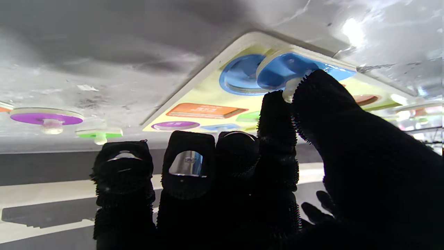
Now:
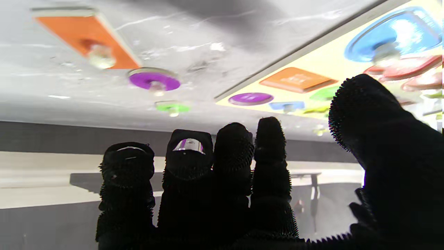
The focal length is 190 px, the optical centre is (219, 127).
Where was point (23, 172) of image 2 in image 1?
out of view
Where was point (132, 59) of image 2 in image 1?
out of view
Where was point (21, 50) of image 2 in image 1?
out of view
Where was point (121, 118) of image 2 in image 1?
[54, 145]
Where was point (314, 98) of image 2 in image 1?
[241, 120]
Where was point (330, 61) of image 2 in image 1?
[222, 95]
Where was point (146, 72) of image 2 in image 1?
[28, 112]
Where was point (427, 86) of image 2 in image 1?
hidden
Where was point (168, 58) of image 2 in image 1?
[40, 99]
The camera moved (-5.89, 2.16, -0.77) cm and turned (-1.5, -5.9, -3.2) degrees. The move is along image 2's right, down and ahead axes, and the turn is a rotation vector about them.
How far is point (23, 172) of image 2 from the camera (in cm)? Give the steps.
Same point in image 1: out of view, so can't triangulate
Estimated depth ≈ 34.1 cm
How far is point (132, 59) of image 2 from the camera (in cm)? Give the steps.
Same point in image 1: out of view, so can't triangulate
Estimated depth ≈ 12.6 cm
